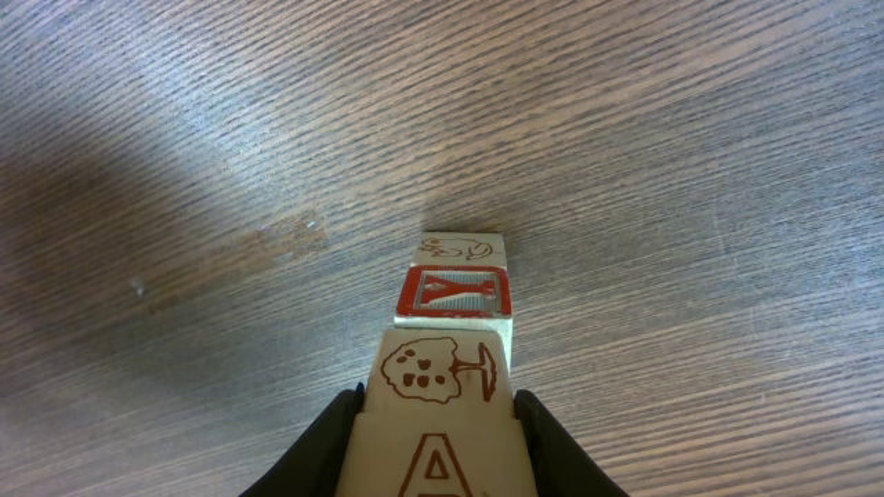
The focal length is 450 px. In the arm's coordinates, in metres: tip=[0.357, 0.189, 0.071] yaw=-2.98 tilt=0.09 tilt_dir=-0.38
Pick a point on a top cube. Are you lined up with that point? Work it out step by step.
Top cube: pixel (446, 249)
Where the gripper would land: (455, 259)
Offset right in the picture: about -0.002 m
Offset up in the picture: about 0.012 m
Picture right, in the arm's axes = (cos(yaw), sin(yaw)) = (cos(-2.98), sin(-2.98)) = (-0.987, -0.161)
Picture up, in the arm's axes = (-sin(yaw), cos(yaw)) = (0.161, -0.987)
Move = offset right * picture right + offset up * picture up = -0.002 * (-0.987, -0.161) + 0.012 * (0.161, -0.987) = (0.004, -0.012) m
New position = tip + move = (0.357, 0.189) + (0.004, -0.012) = (0.361, 0.177) m
Distance to move = sqrt(0.004^2 + (-0.012)^2) = 0.013 m
Lined up (within 0.02 m)? 0.013 < 0.02, so yes
